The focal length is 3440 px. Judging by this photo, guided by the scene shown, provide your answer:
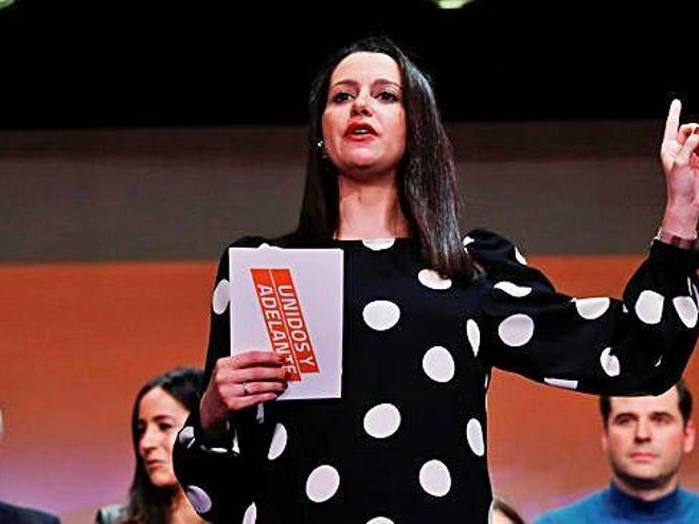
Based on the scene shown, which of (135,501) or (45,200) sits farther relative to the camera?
(45,200)

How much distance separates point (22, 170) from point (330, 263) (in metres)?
7.15

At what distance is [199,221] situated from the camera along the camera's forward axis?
1120 centimetres

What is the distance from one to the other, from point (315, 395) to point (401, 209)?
47cm

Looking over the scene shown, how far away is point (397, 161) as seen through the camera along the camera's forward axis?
4.67 meters

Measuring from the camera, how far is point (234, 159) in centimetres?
1124

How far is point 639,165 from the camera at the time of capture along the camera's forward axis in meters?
11.1

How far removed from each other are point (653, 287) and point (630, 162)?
22.3 feet

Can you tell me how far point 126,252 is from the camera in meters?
11.2

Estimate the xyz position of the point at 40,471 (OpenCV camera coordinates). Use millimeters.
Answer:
(-977, 664, 10902)

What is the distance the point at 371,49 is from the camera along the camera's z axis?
4.76 metres

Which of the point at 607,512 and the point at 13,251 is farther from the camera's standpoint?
the point at 13,251

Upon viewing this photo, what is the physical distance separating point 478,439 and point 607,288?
22.2 ft

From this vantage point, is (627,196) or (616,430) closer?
(616,430)

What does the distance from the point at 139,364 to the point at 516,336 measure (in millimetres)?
6711

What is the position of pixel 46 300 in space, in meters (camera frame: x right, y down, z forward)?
(-0.99, 0.12, 11.21)

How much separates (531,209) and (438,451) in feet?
22.8

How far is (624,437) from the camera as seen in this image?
28.4 ft

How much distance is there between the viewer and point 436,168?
4675mm

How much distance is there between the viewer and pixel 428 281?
4429mm

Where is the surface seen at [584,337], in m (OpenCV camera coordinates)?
(0.30, 0.10, 4.43)
